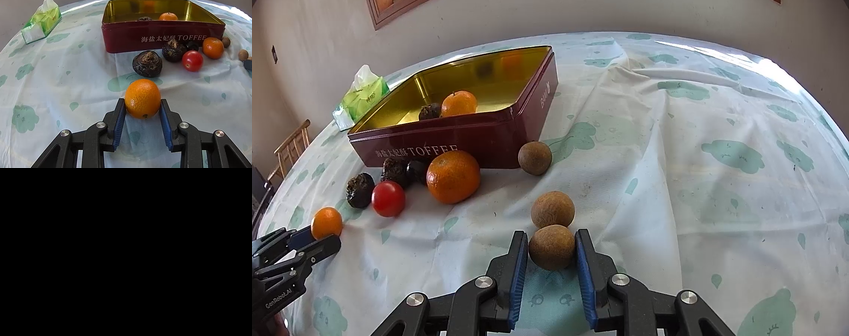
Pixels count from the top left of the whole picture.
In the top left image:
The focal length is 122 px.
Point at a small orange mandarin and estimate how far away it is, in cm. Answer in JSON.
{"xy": [142, 98], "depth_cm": 10.1}
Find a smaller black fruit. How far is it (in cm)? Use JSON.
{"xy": [193, 46], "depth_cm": 18.2}
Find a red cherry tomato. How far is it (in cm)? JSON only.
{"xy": [192, 61], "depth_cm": 15.1}
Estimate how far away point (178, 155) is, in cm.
9.0
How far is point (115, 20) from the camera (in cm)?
28.9
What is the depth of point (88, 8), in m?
0.394
